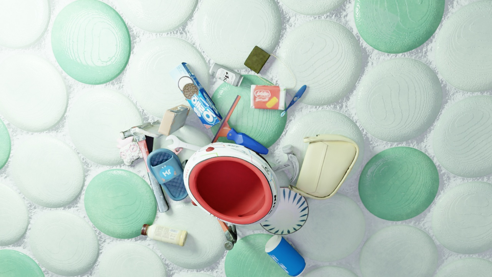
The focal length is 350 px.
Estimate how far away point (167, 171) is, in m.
1.18
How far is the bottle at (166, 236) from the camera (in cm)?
128.1
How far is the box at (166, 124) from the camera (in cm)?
110.2
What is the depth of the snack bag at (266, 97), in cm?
115.2
